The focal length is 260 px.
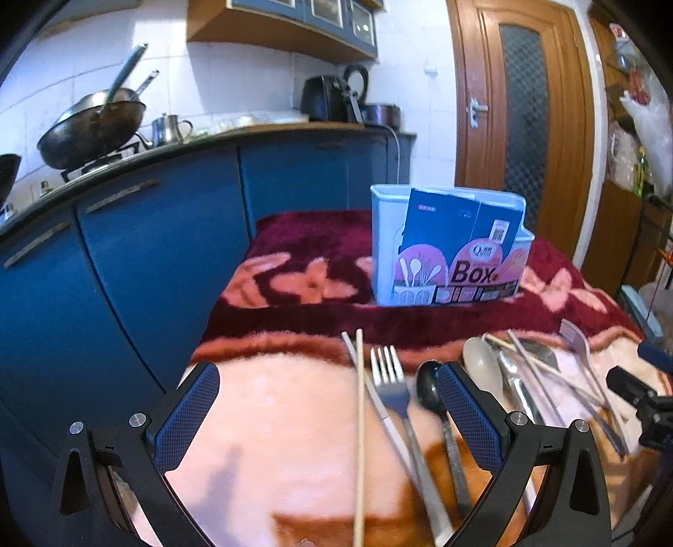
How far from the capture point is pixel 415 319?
238 millimetres

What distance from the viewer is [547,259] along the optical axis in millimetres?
329

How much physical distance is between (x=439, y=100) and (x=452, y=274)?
58.11 inches

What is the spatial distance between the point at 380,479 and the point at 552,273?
1.323 ft

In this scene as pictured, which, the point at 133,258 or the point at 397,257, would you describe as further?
the point at 133,258

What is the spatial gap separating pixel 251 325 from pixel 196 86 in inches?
42.15

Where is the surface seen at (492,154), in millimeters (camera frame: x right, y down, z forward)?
(897, -743, 1096)

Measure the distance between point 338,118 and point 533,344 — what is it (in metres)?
1.190

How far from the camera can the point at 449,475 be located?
0.115 meters

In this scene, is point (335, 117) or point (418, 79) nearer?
point (335, 117)

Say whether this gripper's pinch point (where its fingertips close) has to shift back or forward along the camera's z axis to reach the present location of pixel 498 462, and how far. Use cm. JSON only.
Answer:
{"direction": "back", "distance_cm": 7.9}

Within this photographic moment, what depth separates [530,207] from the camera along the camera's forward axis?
3.655ft

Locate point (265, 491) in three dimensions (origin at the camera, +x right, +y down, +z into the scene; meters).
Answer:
(-0.039, 0.120, 0.115)

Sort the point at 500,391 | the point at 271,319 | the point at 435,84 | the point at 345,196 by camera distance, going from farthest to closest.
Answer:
the point at 435,84, the point at 345,196, the point at 271,319, the point at 500,391

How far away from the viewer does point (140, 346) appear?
43.5cm

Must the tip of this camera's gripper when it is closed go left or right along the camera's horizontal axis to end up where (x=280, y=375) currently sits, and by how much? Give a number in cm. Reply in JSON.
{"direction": "left", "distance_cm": 3.9}

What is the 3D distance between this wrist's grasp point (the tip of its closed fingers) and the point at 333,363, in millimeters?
74

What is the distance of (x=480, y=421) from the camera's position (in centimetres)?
6.7

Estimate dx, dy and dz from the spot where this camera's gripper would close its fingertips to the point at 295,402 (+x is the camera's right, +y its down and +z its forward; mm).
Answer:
(-25, 47, 41)

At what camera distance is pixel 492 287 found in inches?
9.69

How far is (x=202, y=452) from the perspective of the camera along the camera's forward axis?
134 mm

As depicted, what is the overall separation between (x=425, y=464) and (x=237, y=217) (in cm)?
59.6

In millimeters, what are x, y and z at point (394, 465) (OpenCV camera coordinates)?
(38, 107, 127)

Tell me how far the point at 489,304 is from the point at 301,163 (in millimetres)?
640

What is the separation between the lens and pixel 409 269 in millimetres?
238

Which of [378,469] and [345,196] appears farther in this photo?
[345,196]

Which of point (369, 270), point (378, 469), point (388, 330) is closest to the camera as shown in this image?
point (378, 469)
